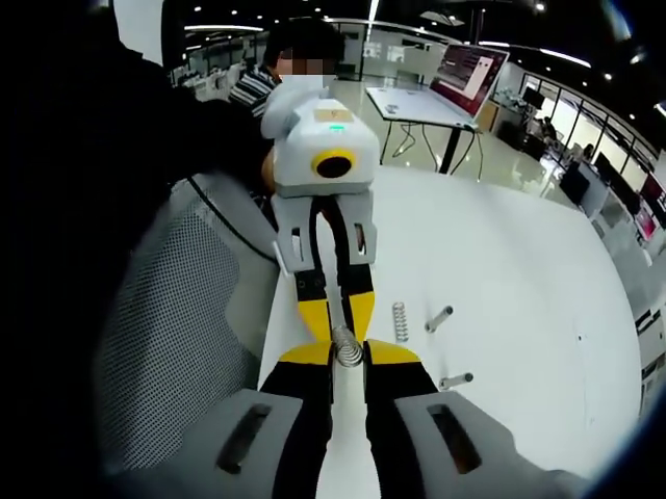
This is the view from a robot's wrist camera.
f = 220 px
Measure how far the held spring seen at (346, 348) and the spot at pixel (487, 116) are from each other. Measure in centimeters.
541.7 cm
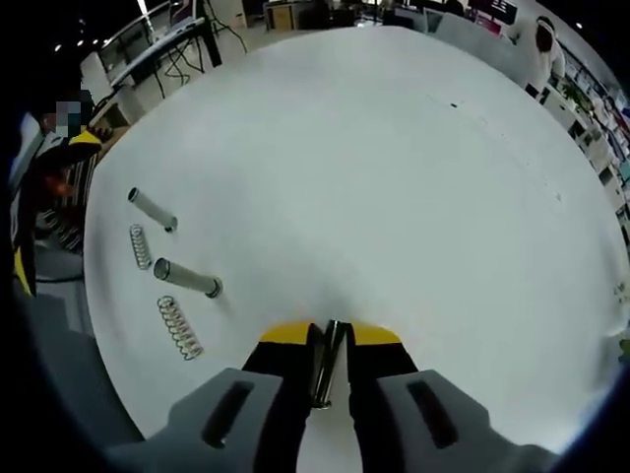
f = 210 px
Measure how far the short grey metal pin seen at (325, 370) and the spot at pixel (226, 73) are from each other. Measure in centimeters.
51.6 cm
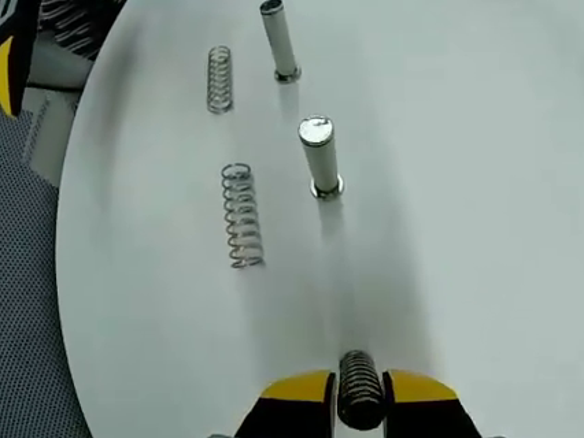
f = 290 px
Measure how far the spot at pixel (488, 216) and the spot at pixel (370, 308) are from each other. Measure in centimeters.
8.0 cm
